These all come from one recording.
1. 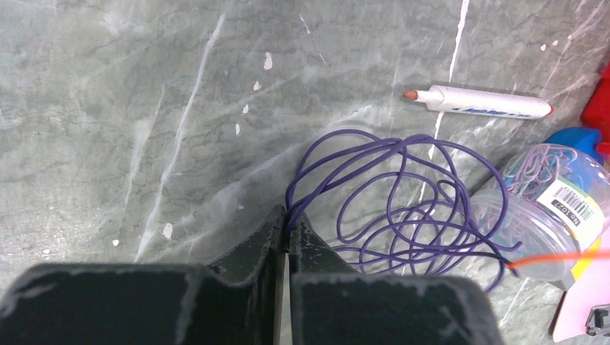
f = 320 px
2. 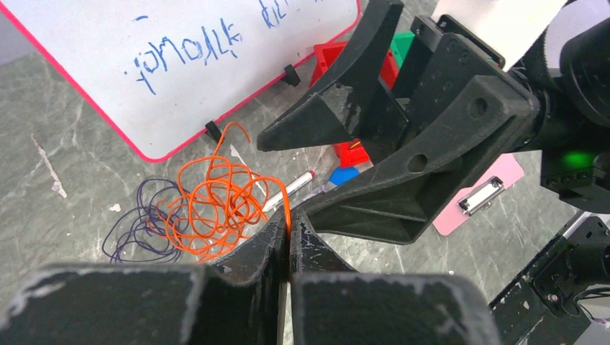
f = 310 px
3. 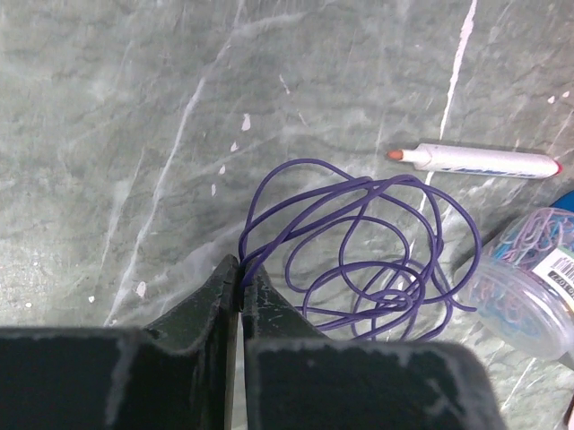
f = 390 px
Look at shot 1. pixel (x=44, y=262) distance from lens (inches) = 4.8
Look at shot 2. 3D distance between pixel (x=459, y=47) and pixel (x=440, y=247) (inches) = 16.4
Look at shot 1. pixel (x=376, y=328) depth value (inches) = 1.2
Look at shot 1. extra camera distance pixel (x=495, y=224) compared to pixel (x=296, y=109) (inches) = 1.5
